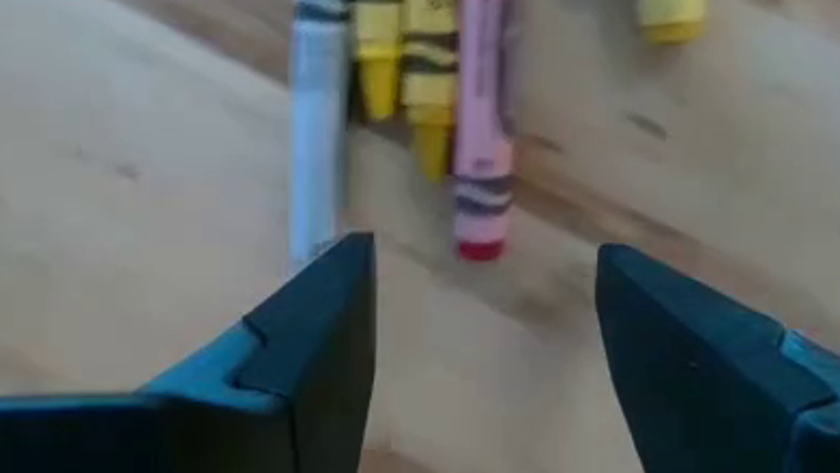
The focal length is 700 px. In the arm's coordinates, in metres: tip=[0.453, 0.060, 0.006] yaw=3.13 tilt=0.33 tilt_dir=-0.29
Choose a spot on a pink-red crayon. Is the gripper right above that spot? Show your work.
Pink-red crayon: at (490, 151)
Going straight down, the gripper lands at: (513, 249)
Gap right in the image ≈ -0.004 m
Gap up in the image ≈ 0.018 m
Image right, in the arm's axes = (cos(yaw), sin(yaw)) = (cos(3.13), sin(3.13)) = (-1.000, 0.012)
Image up, in the arm's axes = (-sin(yaw), cos(yaw)) = (-0.012, -1.000)
Move = gap right × image right + gap up × image up = -0.004 × (-1.000, 0.012) + 0.018 × (-0.012, -1.000) = (0.004, -0.018) m
Target = tip + move = (0.453, 0.060) + (0.004, -0.018) = (0.457, 0.042) m
Distance to move = √(0.004² + (-0.018)²) = 0.018 m
Lined up (within 0.02 m)? 0.018 < 0.02, so yes
